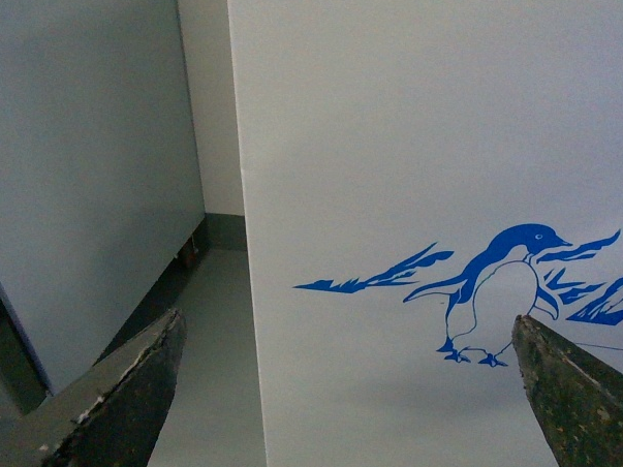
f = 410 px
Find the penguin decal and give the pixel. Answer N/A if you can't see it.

<498, 298>

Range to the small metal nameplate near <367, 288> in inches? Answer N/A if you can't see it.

N/A

